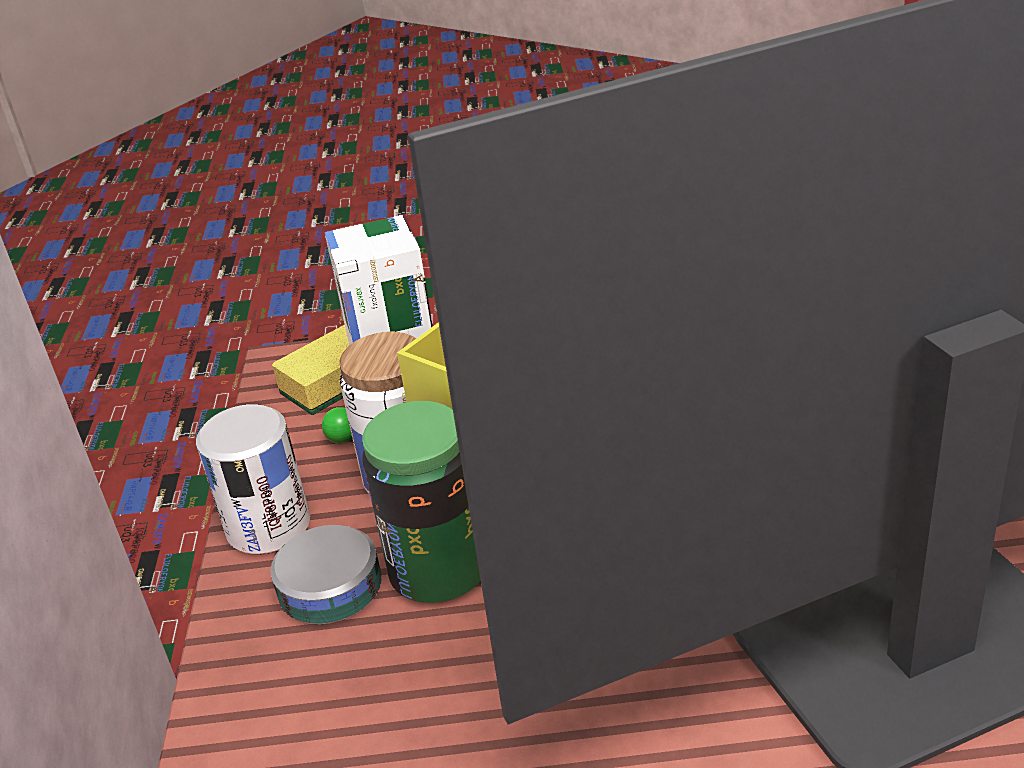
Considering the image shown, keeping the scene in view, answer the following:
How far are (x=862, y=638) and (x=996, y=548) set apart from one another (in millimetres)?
155

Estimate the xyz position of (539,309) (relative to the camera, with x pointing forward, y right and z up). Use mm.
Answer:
(573, 13, 36)

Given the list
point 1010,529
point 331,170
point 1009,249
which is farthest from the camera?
point 331,170

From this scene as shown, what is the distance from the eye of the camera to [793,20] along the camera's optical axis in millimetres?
3664

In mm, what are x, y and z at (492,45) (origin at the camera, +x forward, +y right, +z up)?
(4318, -71, 1231)

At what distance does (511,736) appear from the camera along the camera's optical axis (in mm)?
829

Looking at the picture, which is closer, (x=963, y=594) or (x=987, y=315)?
(x=987, y=315)

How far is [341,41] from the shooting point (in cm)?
452.6

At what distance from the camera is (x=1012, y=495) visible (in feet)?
2.64

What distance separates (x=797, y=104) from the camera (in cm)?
57.0

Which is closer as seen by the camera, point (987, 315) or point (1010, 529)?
point (987, 315)

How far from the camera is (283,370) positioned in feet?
3.84

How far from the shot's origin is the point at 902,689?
815 millimetres

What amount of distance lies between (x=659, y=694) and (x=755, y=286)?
13.98 inches

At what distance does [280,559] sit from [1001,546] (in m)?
0.57

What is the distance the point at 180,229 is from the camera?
3347 millimetres

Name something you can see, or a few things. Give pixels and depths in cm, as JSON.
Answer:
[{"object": "can", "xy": [253, 478], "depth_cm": 95.9}]

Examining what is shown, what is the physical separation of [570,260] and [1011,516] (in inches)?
16.95
